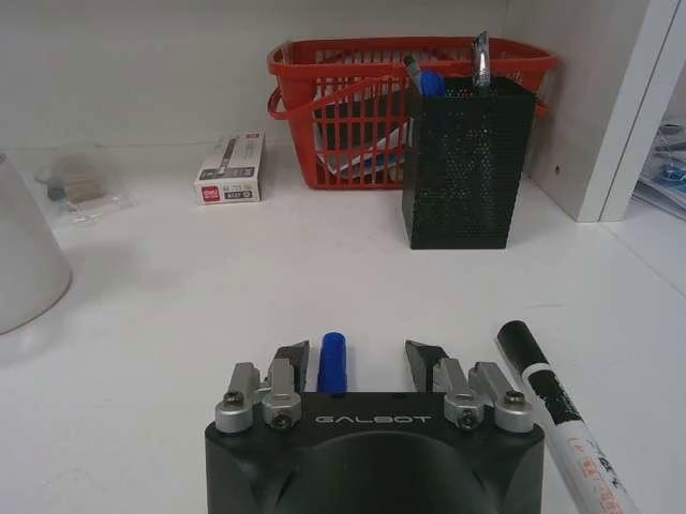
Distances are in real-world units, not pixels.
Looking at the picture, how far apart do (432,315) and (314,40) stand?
1.173 ft

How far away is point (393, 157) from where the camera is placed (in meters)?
0.385

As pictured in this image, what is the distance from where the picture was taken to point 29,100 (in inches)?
19.80

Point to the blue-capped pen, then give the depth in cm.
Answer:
(333,363), 20.4 cm

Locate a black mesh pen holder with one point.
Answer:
[467, 162]

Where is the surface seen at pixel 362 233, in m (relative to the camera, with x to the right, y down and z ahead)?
(0.020, -0.021, 0.335)

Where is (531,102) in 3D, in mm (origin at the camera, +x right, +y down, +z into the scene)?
(118, -97, 255)

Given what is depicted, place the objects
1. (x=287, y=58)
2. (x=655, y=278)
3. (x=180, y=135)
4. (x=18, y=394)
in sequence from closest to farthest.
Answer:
(x=18, y=394), (x=655, y=278), (x=287, y=58), (x=180, y=135)

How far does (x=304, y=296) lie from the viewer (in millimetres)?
270

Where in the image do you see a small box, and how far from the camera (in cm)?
[232,168], 40.0 cm

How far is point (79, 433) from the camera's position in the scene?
18.9 centimetres

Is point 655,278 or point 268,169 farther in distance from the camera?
point 268,169

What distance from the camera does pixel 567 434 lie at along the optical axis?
16.5 centimetres

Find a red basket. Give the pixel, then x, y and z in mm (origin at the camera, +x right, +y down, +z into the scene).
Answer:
(354, 103), at (14, -131, 348)

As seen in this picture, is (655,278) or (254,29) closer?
(655,278)

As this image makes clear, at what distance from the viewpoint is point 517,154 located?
0.273m

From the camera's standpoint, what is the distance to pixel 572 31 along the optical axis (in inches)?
13.33

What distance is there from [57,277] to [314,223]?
18.6 centimetres

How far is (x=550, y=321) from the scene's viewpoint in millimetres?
245

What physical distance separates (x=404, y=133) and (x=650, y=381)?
0.825ft

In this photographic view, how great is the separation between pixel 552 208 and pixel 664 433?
0.220 metres
